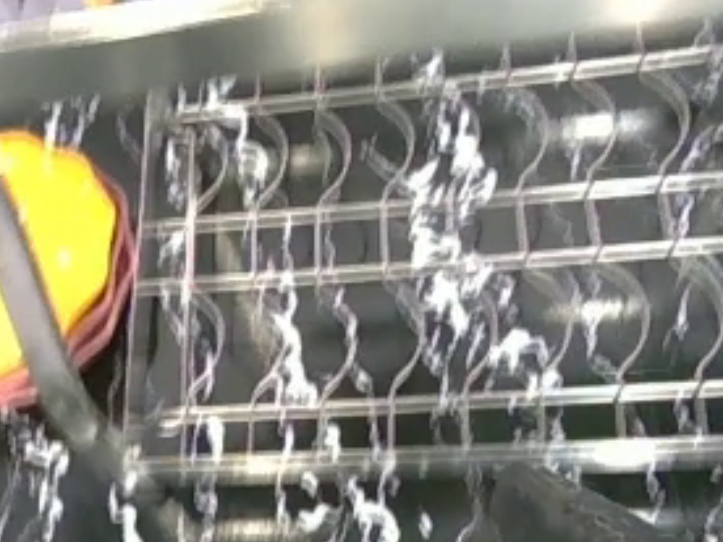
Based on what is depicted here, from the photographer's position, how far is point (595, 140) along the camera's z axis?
0.67 meters

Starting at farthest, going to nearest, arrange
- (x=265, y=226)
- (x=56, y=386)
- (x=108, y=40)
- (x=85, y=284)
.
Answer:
(x=265, y=226), (x=85, y=284), (x=56, y=386), (x=108, y=40)

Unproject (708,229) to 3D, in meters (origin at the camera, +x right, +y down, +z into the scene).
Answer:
(0.199, -0.023, 0.627)

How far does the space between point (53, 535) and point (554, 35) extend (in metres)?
0.44

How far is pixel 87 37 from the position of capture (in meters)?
0.27

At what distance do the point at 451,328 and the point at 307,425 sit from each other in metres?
0.10

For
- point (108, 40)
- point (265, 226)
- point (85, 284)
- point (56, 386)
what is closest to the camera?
point (108, 40)

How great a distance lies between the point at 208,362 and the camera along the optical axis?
62.5 cm

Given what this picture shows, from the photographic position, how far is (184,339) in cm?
63.4

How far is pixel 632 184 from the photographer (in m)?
0.65

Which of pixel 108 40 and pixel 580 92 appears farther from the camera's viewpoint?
pixel 580 92

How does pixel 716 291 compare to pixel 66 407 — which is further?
pixel 716 291

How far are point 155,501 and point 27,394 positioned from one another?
0.347 ft

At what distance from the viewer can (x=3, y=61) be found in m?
0.28

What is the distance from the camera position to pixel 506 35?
0.898 feet

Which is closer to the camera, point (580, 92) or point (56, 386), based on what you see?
point (56, 386)

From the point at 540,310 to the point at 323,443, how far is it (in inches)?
5.86

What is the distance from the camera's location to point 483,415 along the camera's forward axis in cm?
58.9

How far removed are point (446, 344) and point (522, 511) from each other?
470 mm

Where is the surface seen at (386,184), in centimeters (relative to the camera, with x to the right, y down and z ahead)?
(1.4, -5.4, 67.0)

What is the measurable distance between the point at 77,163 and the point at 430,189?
0.23 metres

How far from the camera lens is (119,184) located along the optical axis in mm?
698

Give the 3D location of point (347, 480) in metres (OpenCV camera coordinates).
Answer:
(-0.009, 0.120, 0.579)
